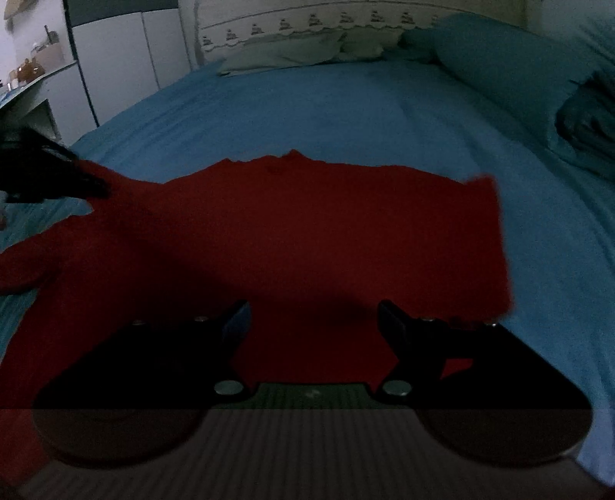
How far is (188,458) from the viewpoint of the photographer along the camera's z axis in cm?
3.9

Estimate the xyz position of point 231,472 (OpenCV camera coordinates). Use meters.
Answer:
(-0.014, 0.035, 0.037)

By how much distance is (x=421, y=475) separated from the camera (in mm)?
36

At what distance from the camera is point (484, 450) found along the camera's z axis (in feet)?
0.124

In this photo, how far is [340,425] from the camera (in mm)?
49

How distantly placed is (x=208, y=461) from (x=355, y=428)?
28 mm

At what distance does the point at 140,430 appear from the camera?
0.140ft

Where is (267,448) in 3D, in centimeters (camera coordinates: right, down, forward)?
(-0.8, 3.3, 4.3)

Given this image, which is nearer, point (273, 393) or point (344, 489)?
point (344, 489)

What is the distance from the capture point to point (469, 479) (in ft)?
0.106

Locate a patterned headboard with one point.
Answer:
(346, 19)

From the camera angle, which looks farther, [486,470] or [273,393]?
[273,393]

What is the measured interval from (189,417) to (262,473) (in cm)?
2.0

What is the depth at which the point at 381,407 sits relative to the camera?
54 millimetres

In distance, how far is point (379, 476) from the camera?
0.120 ft

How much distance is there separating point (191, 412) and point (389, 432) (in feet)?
0.132

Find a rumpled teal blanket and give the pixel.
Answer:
(577, 115)

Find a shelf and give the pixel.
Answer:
[64, 94]
